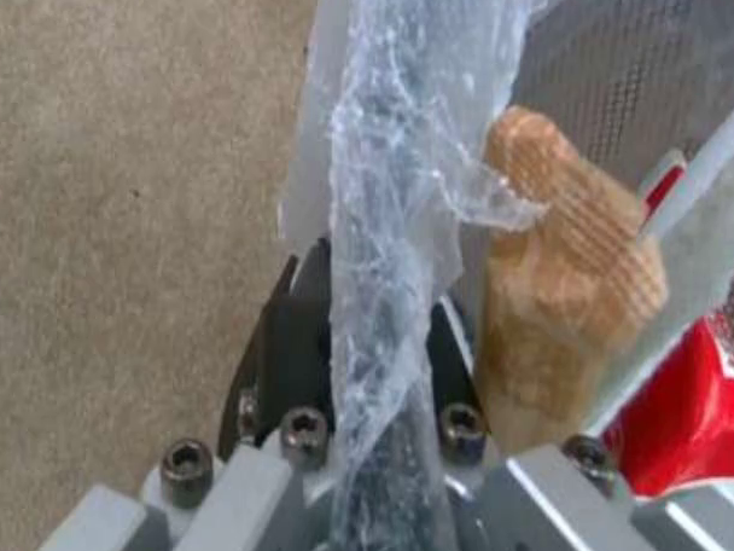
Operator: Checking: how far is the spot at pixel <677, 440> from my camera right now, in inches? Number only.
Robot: 9.0
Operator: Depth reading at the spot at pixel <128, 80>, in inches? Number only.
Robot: 17.5
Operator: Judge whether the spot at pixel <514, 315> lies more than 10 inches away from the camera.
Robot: no
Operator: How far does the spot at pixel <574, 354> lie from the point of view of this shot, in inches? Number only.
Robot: 5.1
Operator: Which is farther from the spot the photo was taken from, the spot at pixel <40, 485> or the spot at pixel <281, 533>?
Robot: spot at pixel <40, 485>
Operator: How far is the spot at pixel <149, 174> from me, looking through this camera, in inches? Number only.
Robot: 16.6
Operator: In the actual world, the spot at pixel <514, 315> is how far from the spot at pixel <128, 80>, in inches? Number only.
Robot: 15.8
